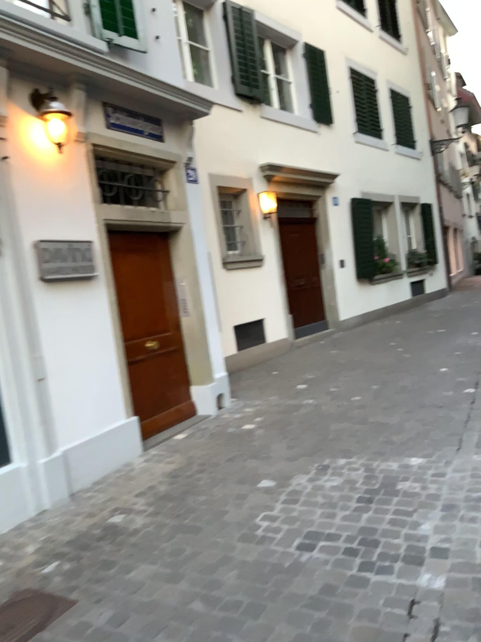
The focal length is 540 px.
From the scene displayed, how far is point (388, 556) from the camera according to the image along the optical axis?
2453 mm

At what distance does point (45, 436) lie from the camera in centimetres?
361

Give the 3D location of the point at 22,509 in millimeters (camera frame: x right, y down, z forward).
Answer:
(-1382, 1242, 3418)

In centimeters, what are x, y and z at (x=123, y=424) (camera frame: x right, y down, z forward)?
(-93, 87, 427)

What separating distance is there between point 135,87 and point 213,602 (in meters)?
3.77

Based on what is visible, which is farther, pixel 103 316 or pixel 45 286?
pixel 103 316

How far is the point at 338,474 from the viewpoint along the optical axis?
11.4 ft

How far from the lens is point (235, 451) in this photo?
4.11 m

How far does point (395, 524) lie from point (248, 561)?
79 cm

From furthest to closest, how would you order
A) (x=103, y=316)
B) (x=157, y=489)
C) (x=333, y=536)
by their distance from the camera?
(x=103, y=316) > (x=157, y=489) > (x=333, y=536)

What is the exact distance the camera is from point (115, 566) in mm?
2660

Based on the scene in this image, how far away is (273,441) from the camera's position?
424 cm

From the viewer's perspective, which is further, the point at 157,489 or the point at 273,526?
the point at 157,489

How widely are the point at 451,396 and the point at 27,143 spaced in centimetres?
403

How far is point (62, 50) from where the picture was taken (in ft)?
12.1

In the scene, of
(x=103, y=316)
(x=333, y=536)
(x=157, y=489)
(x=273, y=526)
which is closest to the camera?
(x=333, y=536)

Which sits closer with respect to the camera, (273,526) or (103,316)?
(273,526)

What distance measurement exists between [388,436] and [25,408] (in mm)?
2598

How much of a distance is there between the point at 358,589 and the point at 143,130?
398cm

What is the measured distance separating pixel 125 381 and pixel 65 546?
1741 mm

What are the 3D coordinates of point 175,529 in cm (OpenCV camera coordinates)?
(-35, 119, 297)

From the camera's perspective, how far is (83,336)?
3996mm

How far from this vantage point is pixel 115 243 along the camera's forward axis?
4.70 meters
